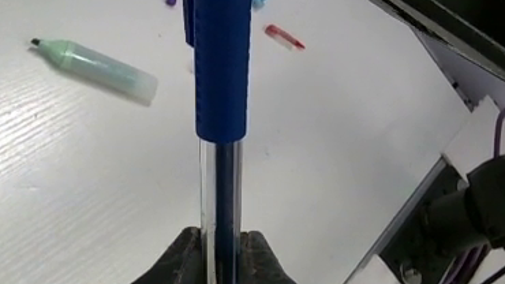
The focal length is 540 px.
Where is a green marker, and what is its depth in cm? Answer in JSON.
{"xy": [66, 56], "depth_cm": 41.2}
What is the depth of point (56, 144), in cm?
39.2
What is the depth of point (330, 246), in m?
0.509
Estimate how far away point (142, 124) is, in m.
0.441
